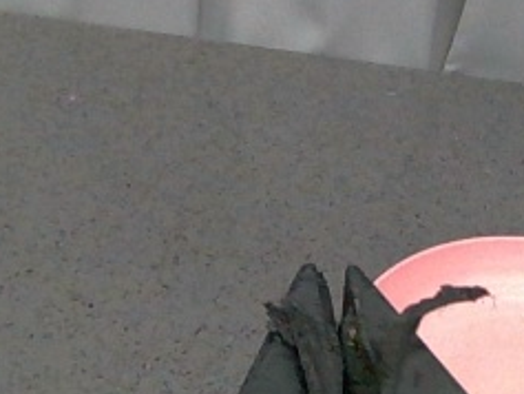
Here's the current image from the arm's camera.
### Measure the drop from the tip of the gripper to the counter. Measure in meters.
0.276 metres.

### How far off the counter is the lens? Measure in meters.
0.348 metres.

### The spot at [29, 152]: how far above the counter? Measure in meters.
0.000 metres.

